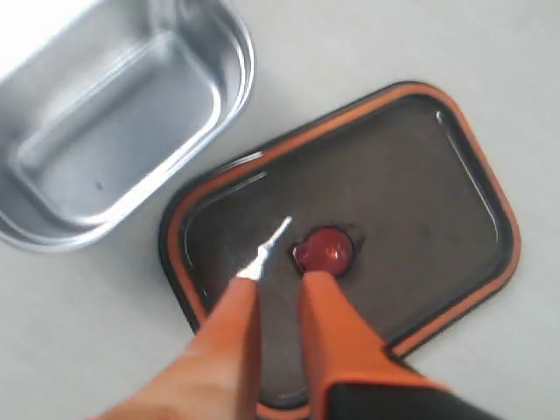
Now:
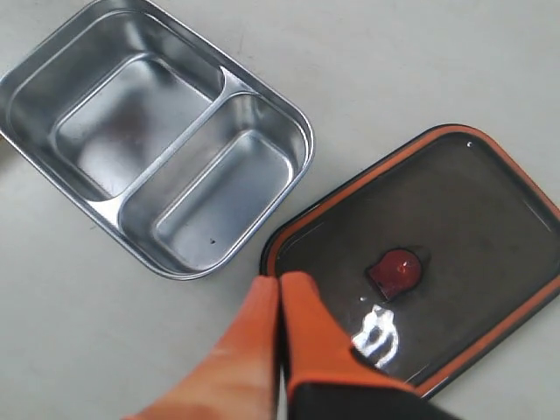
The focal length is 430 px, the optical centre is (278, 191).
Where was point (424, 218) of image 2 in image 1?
[368, 193]
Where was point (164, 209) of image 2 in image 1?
[30, 128]
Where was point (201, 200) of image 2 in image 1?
[88, 124]
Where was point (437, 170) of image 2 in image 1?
[393, 138]
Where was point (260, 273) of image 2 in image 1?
[157, 233]
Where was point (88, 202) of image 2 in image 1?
out of view
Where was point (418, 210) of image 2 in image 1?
[363, 183]
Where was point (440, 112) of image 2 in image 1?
[412, 66]
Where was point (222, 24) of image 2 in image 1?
out of view
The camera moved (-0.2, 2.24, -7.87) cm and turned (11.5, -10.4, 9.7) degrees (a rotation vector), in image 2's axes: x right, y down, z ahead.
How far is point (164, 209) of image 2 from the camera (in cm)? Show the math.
Same point in image 1: (30, 128)
Lens distortion: small
With the camera's turn undone = (30, 128) rotated by (-11.5, 10.4, -9.7) degrees = (126, 249)
Parallax in y = 249 - 209 = 40 px
Pixels from centre = 249 - 191 = 58 px
Depth = (focal length * move down - pixels from centre * move ahead) / parallax = (430 * 2.24 - 58 * (-7.87)) / 40 = (963.2 - (-456.46)) / 40 = 1419.66 / 40 = 35.5 cm
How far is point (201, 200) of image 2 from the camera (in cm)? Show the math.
Same point in image 1: (88, 124)
Lens distortion: small
With the camera's turn undone = (88, 124) rotated by (-11.5, 10.4, -9.7) degrees = (175, 237)
Parallax in y = 237 - 200 = 37 px
Pixels from centre = 237 - 191 = 46 px
Depth = (focal length * move down - pixels from centre * move ahead) / parallax = (430 * 2.24 - 46 * (-7.87)) / 37 = (963.2 - (-362.02)) / 37 = 1325.22 / 37 = 35.8 cm
